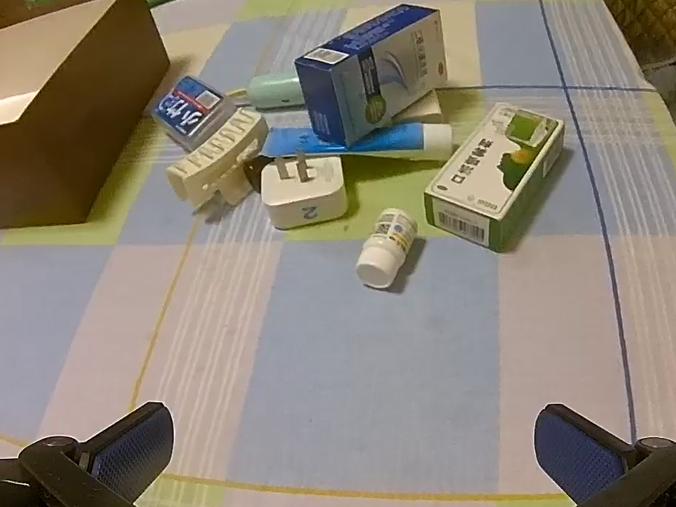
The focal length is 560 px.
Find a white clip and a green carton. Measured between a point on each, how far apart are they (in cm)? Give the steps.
White clip: pixel (217, 158), depth ≈ 40.2 cm
Green carton: pixel (496, 174), depth ≈ 36.2 cm
Offset across the image ≈ 19.9 cm
Depth offset = 40.2 - 36.2 = 4.0 cm
Distance = √(offset across the image² + depth offset²) = √(19.9² + 4.0²) = 20.3 cm
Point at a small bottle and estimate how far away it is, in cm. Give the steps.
Pixel: (387, 249)
Edge pixels: (368, 285), (405, 211)
Size in the image = √((405 - 368)² + (285 - 211)²) = 83 px
Actual size ≈ 5.4 cm
Distance = focal length × actual size / size in the image = 560 × 5.4 / 83 = 36.4 cm
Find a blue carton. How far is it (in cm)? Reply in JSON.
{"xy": [373, 74], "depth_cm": 38.0}
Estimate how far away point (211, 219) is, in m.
0.424
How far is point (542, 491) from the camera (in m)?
0.263
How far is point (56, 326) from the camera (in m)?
0.384
